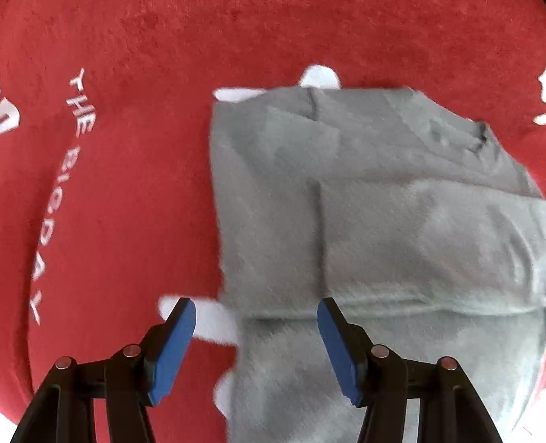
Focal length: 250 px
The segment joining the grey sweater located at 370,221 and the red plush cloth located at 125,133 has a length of twenty-three centimetres.
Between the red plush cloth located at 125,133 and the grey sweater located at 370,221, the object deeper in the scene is the red plush cloth.
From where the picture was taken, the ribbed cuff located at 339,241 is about fifteen centimetres away.
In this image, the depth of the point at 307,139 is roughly eighteen centimetres.
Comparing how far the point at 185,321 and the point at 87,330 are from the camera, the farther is the point at 87,330.
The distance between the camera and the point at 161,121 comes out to twenty centimetres.
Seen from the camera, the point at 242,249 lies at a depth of fifteen centimetres.
